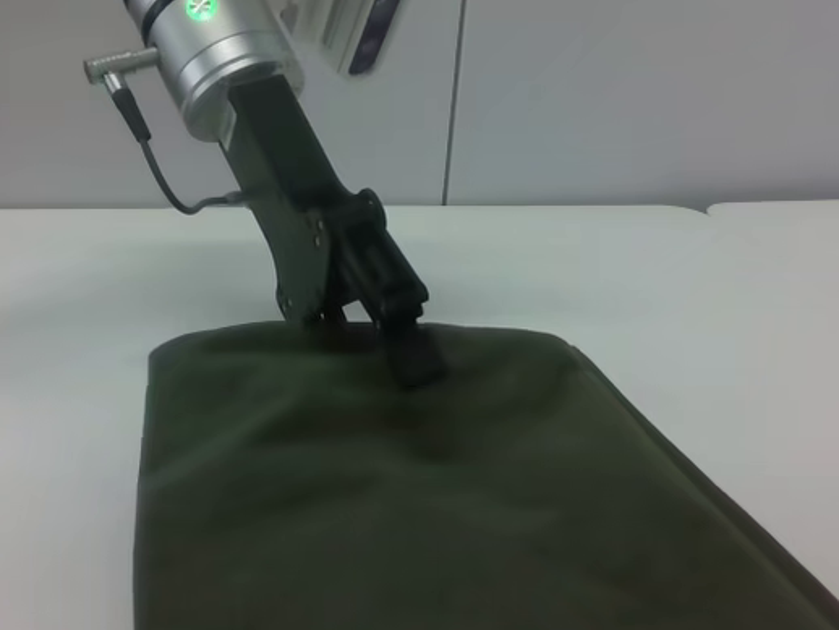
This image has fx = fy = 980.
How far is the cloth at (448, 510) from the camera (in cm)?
38.4
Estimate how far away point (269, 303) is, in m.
0.589
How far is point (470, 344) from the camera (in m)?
0.518
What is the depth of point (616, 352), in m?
0.546
